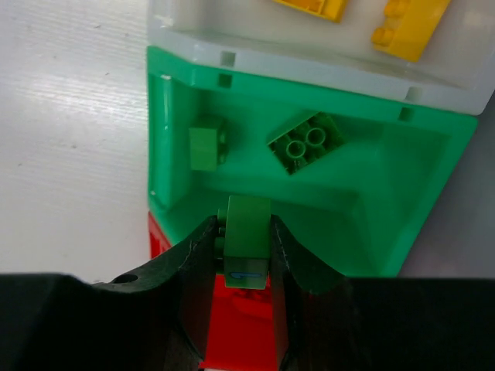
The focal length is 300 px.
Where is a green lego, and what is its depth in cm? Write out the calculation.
Pixel: (206, 134)
Opposite edges: (206, 116), (209, 171)
Size in the image = sqrt((209 - 206)^2 + (171 - 116)^2) = 55 px
Physical size: about 3.9 cm
Depth = focal length * physical size / size in the image = 300 * 3.9 / 55 = 21.3 cm
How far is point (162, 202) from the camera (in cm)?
22.3
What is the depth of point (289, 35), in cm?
20.1
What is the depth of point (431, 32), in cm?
16.7
